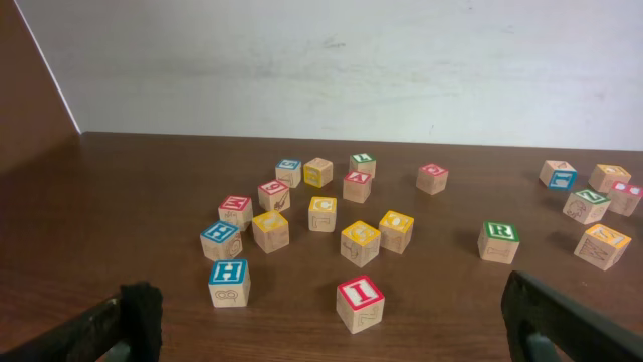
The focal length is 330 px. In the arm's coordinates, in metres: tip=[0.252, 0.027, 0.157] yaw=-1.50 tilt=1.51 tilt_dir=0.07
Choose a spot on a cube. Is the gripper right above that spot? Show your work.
Cube: pixel (228, 283)
Spot straight below the gripper: below the image
Error right in the image ≈ -0.079 m
Error up in the image ≈ 0.136 m
Image right, in the arm's axes = (cos(yaw), sin(yaw)) = (cos(-1.50), sin(-1.50)) = (0.071, -0.997)
Image up, in the arm's axes = (-sin(yaw), cos(yaw)) = (0.997, 0.071)
Move = error right × image right + error up × image up = -0.079 × (0.071, -0.997) + 0.136 × (0.997, 0.071) = (0.130, 0.088) m
New position = tip + move = (0.252, 0.027) + (0.130, 0.088) = (0.382, 0.115) m
Distance to move = √(0.130² + 0.088²) = 0.157 m
Lined up (within 0.02 m)? 0.157 ≥ 0.02, so no
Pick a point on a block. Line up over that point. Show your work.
Block: pixel (360, 297)
Spot straight below the gripper: below the image
Error right in the image ≈ 0.034 m
Error up in the image ≈ 0.122 m
Image right, in the arm's axes = (cos(yaw), sin(yaw)) = (cos(-1.50), sin(-1.50)) = (0.071, -0.997)
Image up, in the arm's axes = (-sin(yaw), cos(yaw)) = (0.997, 0.071)
Move = error right × image right + error up × image up = 0.034 × (0.071, -0.997) + 0.122 × (0.997, 0.071) = (0.124, -0.025) m
New position = tip + move = (0.252, 0.027) + (0.124, -0.025) = (0.376, 0.002) m
Distance to move = √(0.124² + (-0.025)²) = 0.126 m
Lined up to begin with (within 0.02 m)? 0.126 ≥ 0.02, so no
